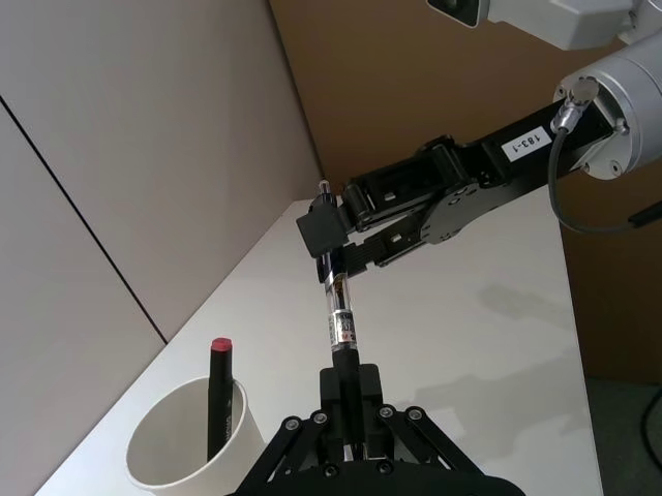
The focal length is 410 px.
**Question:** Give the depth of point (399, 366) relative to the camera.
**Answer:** Point (399, 366) appears at a camera distance of 0.425 m.

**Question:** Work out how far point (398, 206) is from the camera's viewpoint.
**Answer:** Along the camera's viewing axis, point (398, 206) is 0.162 m out.

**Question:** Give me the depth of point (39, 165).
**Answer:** Point (39, 165) sits 0.441 m from the camera.

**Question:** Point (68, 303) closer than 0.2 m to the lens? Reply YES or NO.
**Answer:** NO.

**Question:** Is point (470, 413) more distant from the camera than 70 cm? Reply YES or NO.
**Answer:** NO.

